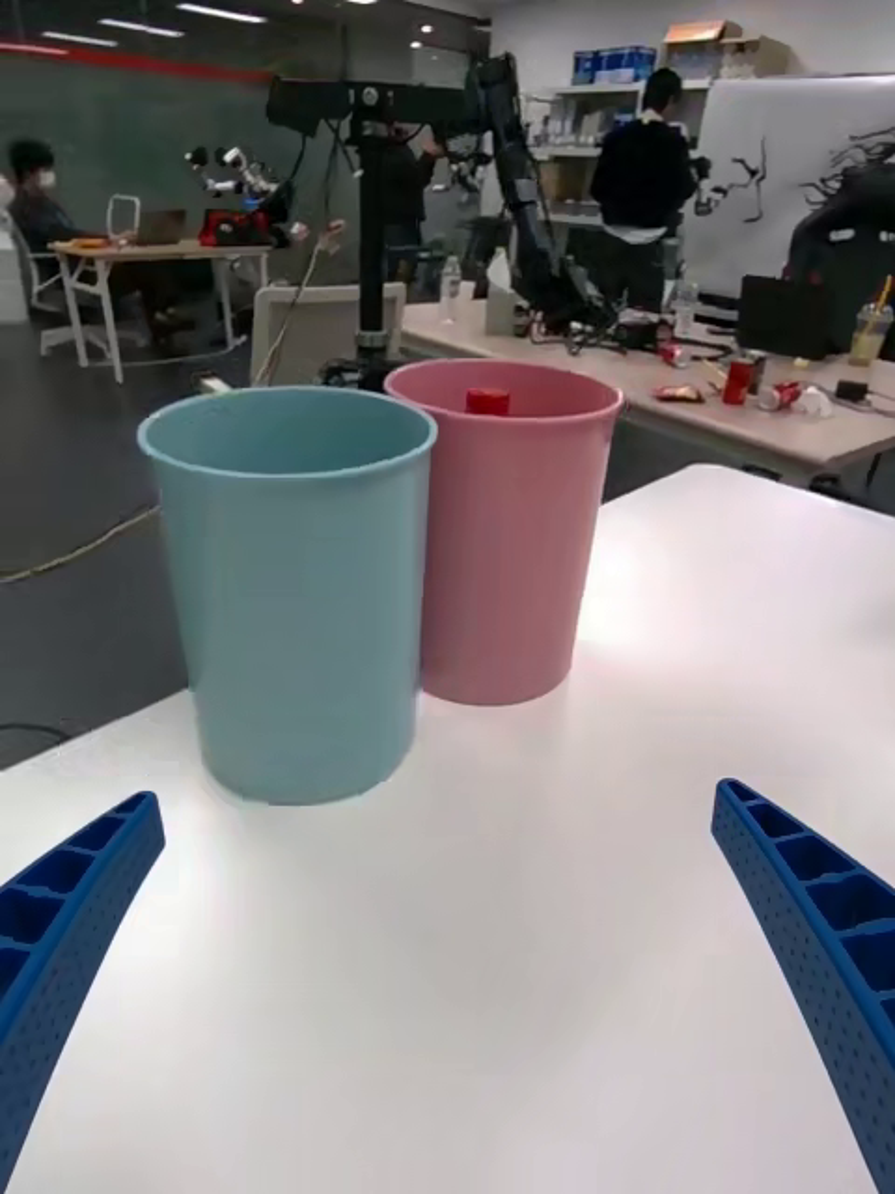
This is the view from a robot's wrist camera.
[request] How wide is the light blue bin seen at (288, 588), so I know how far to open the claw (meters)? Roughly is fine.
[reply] About 0.14 m.
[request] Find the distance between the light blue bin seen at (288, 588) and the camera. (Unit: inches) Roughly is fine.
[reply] Maybe 15 in.
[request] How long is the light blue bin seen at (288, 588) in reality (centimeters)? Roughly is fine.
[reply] Estimated 27 cm.
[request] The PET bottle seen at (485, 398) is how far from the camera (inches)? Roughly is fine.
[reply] Roughly 20 in.
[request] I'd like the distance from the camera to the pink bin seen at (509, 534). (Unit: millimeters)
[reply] Depth: 481 mm.
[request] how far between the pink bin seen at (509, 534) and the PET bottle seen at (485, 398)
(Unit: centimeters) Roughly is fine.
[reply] roughly 11 cm
